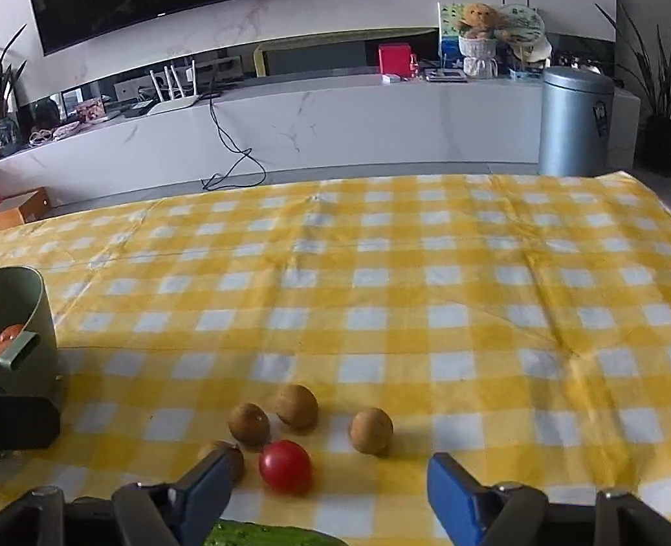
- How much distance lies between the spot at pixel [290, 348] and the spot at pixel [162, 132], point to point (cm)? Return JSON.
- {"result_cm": 165.0}
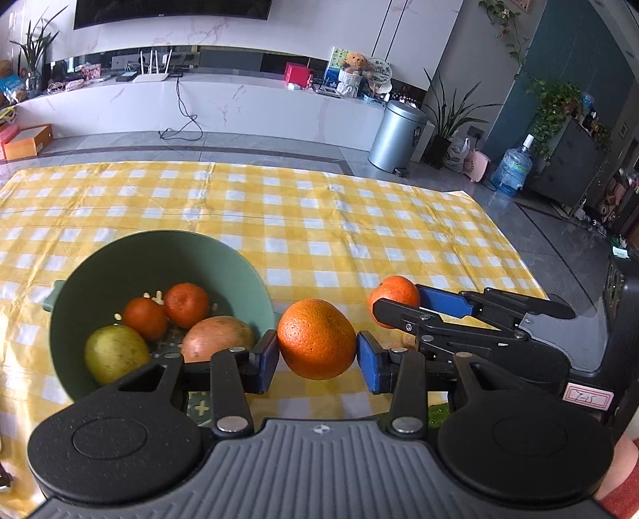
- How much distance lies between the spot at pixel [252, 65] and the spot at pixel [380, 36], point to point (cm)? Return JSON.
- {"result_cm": 82.1}
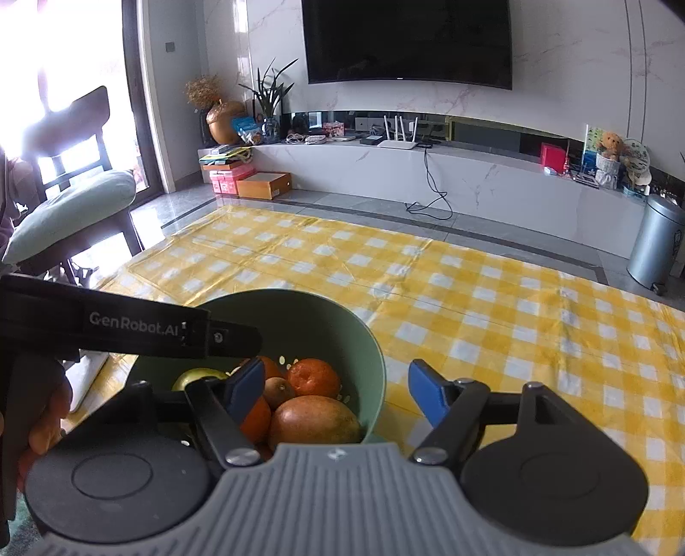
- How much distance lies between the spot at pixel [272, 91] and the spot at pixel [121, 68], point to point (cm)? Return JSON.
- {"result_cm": 131.9}
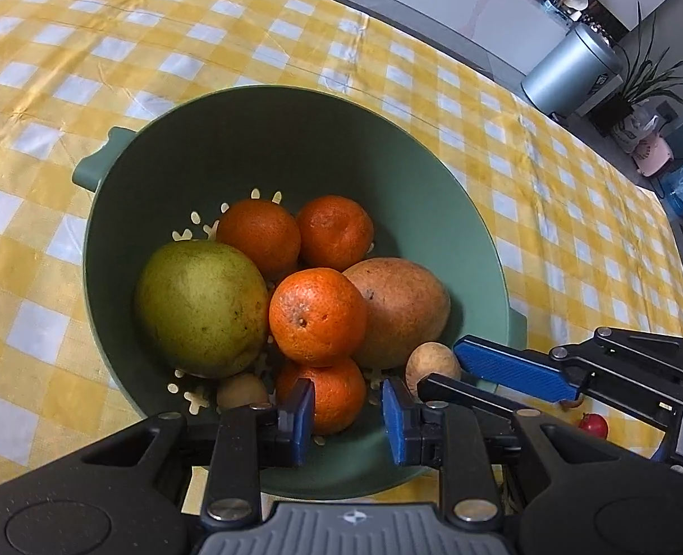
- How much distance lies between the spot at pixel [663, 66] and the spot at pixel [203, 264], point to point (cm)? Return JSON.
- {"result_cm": 232.2}
